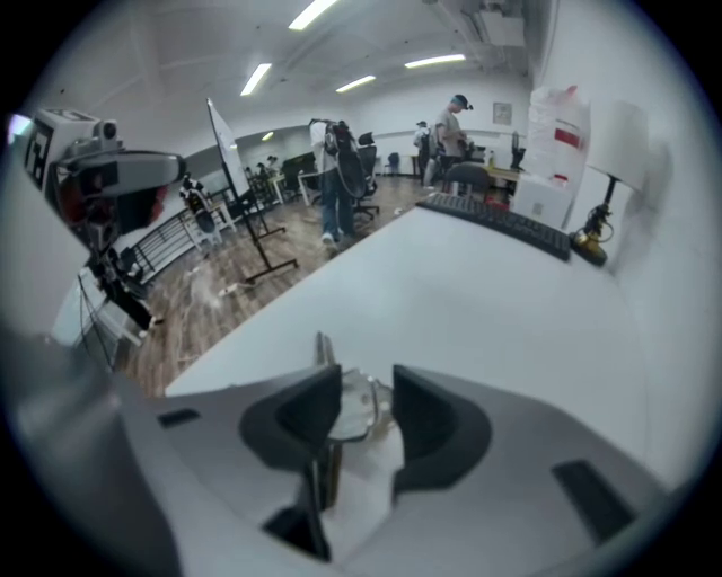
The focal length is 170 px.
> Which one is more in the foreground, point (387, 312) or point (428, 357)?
point (428, 357)
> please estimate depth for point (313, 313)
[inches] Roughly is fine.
9 inches
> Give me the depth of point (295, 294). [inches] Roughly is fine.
11 inches
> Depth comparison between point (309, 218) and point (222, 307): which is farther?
point (309, 218)
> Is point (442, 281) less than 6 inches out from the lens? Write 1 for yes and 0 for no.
0
